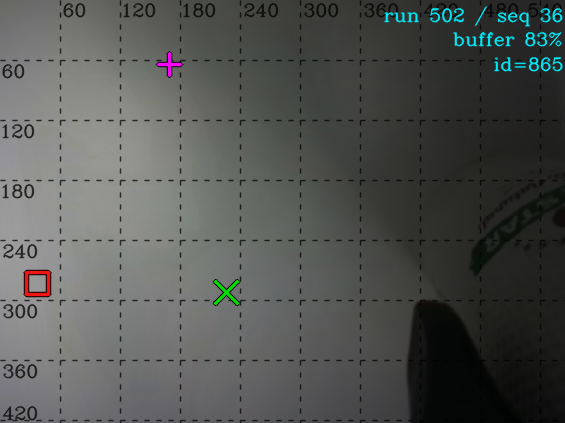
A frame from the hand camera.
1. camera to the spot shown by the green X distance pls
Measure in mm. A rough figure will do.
207 millimetres
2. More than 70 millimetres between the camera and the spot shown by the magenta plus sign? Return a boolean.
true
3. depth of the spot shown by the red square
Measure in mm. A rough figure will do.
199 millimetres
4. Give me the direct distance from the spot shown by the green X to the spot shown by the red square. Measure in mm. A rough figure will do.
68 millimetres
